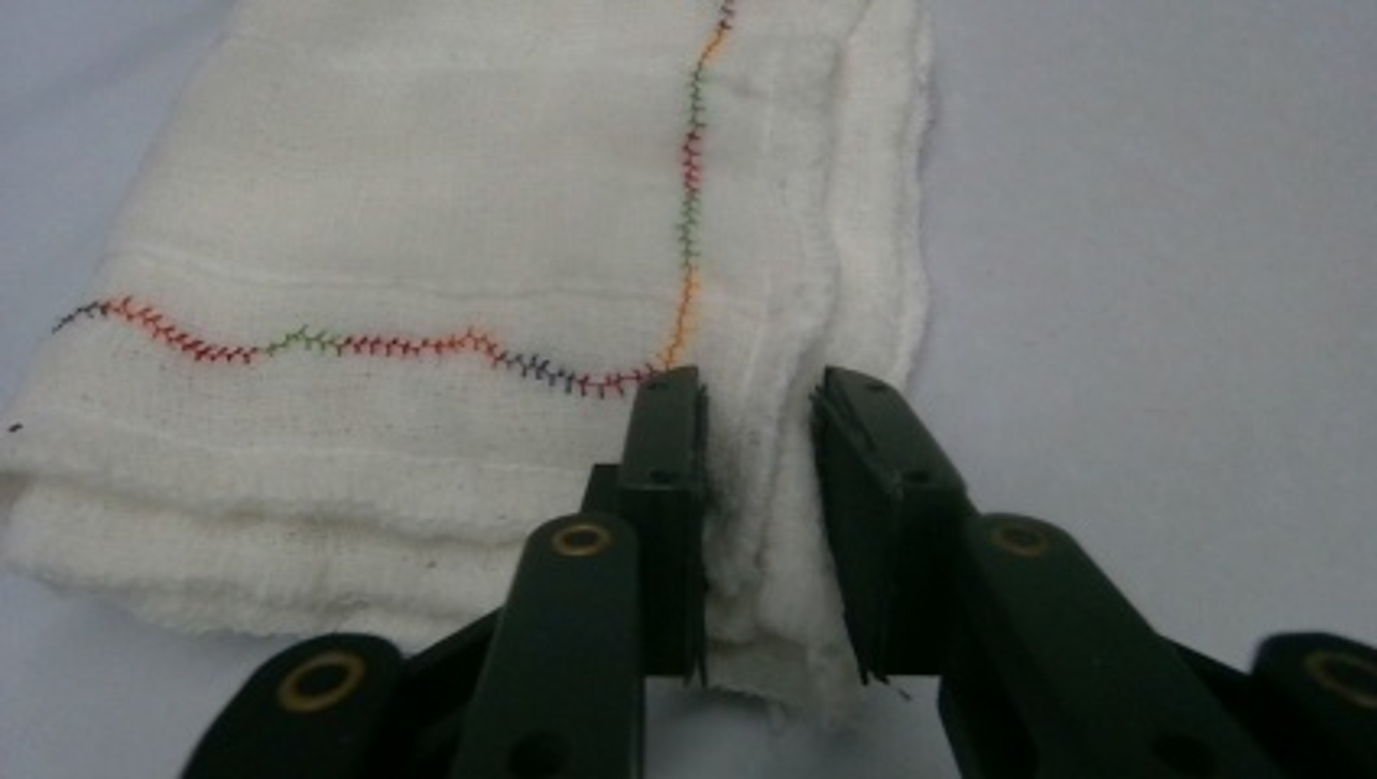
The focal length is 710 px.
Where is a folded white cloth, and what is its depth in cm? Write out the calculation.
Pixel: (472, 277)
Edges: (104, 257), (913, 363)
Size in pixels = √((913 − 104)² + (363 − 257)²) = 816 px
Actual size ≈ 11.8 cm
Distance = focal length × actual size ÷ size in pixels = 710 × 11.8 ÷ 816 = 10.3 cm
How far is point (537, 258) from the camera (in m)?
0.099
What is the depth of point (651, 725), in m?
0.098
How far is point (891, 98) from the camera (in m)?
0.118
